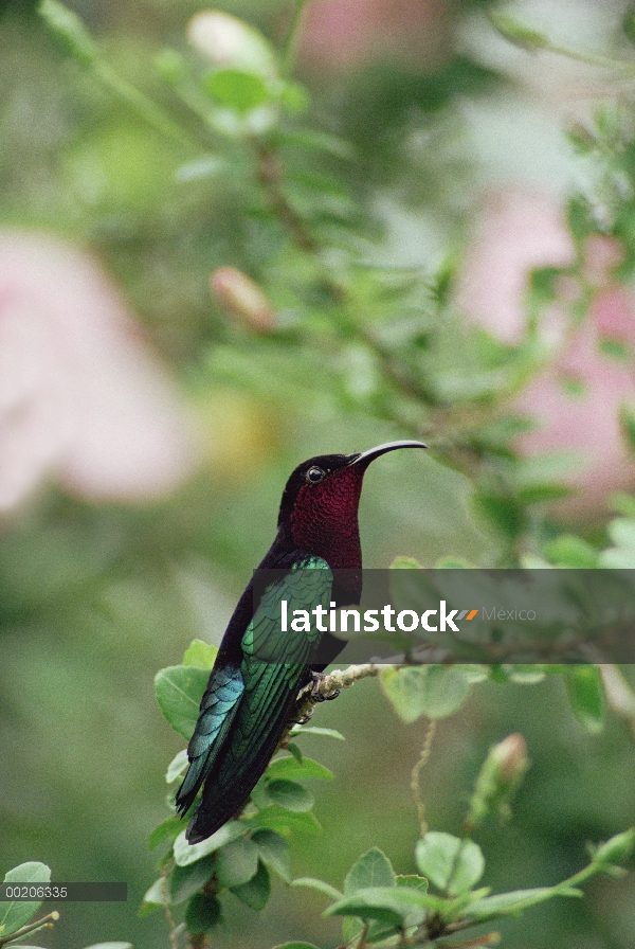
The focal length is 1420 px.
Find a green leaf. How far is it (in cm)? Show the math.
Pixel: (512, 902)
Opposite edges: (465, 914), (578, 891)
Span in the image = sqrt((578 - 465)^2 + (914 - 891)^2) = 115 px
Real span ≈ 2.6 cm
Depth = focal length * real span / span in the image = 1420 * 2.6 / 115 = 32.1 cm
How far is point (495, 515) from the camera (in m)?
0.49
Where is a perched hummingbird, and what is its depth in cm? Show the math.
Pixel: (290, 655)
Opposite edges: (192, 842), (354, 454)
Span in the image = sqrt((354 - 192)^2 + (842 - 454)^2) = 420 px
Real span ≈ 10.5 cm
Depth = focal length * real span / span in the image = 1420 * 10.5 / 420 = 35.5 cm
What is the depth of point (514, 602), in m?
0.34
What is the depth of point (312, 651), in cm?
35.6
